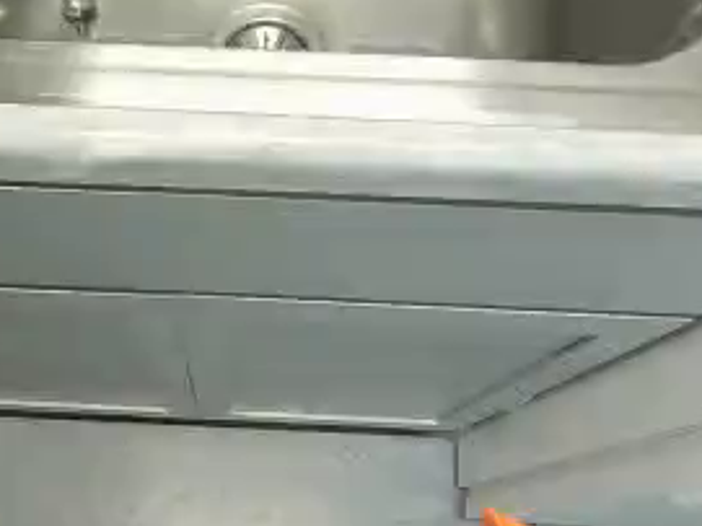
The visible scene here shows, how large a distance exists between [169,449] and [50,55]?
850 mm

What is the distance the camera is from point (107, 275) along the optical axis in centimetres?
47.2

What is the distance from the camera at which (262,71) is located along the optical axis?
37.0 centimetres

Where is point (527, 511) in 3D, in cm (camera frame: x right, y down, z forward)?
(25.1, 35.8, 90.3)

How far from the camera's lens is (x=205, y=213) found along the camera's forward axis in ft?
1.30

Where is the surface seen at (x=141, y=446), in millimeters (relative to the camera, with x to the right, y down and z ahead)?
(-378, 329, 1047)

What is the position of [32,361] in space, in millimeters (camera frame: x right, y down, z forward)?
(-392, 116, 704)

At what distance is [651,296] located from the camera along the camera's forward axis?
21.71 inches

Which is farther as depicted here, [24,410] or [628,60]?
[24,410]

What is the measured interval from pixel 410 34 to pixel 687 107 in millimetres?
332

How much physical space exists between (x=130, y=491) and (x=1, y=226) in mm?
767

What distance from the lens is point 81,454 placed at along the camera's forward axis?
3.346 feet

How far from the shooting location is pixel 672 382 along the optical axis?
649mm

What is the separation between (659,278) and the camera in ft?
1.70

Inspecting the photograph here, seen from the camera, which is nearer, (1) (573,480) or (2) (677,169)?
(2) (677,169)

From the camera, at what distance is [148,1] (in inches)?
25.35

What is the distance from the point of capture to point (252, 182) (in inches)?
14.50

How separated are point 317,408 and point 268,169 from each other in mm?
642

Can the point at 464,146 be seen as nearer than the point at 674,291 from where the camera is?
Yes

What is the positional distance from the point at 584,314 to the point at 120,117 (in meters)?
0.42

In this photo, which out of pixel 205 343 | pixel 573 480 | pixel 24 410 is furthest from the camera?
pixel 24 410

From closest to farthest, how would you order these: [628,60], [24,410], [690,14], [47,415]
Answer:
1. [690,14]
2. [628,60]
3. [24,410]
4. [47,415]

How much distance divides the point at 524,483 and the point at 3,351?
723 mm
